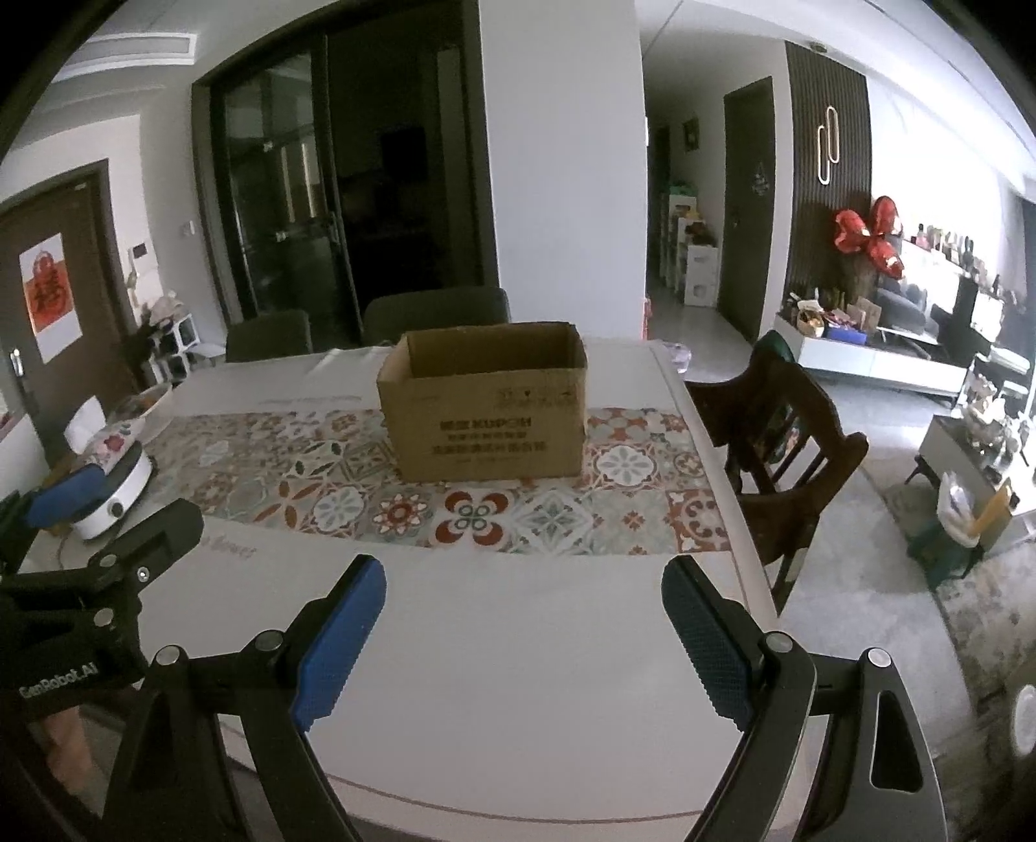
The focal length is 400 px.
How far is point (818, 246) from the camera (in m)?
1.76
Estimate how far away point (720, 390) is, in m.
0.72
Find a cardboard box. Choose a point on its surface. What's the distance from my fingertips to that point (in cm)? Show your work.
Where the fingertips would meet: at (527, 556), depth ≈ 12.9 cm
Cardboard box: at (472, 401), depth ≈ 41.9 cm
Forward = object depth - fingertip depth = 41.9 - 12.9 = 29.0 cm
Right of the fingertips ≈ -5.5 cm
Down from the fingertips ≈ -8.3 cm
Total distance = √(forward² + right² + down²) = √(29.0² + (-5.5)² + (-8.3)²) = 30.7 cm
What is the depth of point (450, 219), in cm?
149.6
